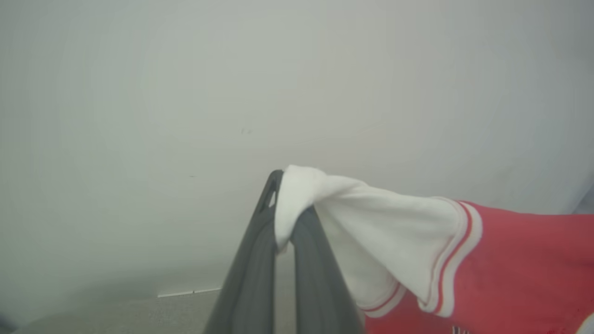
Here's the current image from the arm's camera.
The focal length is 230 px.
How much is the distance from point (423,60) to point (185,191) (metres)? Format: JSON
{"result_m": 0.535}
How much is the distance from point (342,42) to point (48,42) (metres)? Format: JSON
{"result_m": 0.465}
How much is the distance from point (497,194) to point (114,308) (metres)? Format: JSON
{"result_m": 0.908}
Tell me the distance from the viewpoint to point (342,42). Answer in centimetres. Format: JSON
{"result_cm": 39.1}
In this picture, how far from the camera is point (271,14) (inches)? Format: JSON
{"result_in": 14.0}
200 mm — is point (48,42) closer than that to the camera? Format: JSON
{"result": false}
